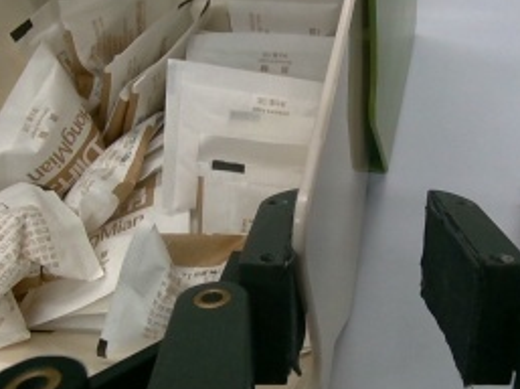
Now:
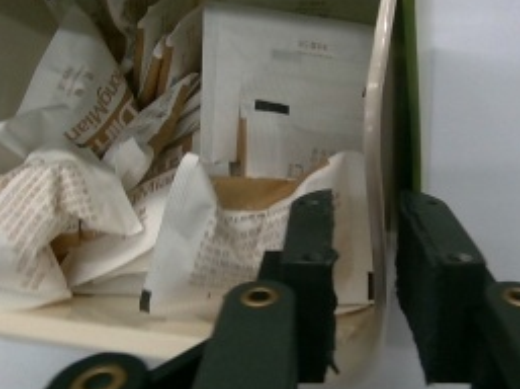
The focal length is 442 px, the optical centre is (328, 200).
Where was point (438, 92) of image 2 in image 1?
[413, 69]
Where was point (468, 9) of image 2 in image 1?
[448, 5]
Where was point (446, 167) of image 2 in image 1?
[411, 126]
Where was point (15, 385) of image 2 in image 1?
hidden
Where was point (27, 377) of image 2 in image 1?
hidden
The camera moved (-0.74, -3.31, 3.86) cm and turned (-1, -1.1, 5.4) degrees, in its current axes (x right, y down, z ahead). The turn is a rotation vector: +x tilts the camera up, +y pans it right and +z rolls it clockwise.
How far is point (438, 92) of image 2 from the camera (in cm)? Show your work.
In image 1: (413, 69)
Lens distortion: small
Corrected for the turn = (413, 69) rotated by (1, 1.1, -5.4) degrees = (409, 52)
Parallax in y = 52 − 92 = -40 px
Pixels from centre = 52 − 200 = -148 px
Depth = (focal length × move down − pixels from centre × move ahead) / parallax = (442 × (-3.31) − (-148) × 3.86) / (-40) = (-1463.02 − (-571.28)) / (-40) = -891.74 / (-40) = 22.3 cm
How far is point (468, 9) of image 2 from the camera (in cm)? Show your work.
In image 1: (448, 5)
Lens distortion: small
Corrected for the turn = (448, 5) rotated by (1, 1.1, -5.4) degrees = (439, -16)
Parallax in x = 439 − 468 = -29 px
Pixels from centre = 439 − 328 = 111 px
Depth = (focal length × move right − pixels from centre × move ahead) / parallax = (442 × (-0.74) − 111 × 3.86) / (-29) = (-327.08 − 428.46) / (-29) = -755.54 / (-29) = 26.1 cm
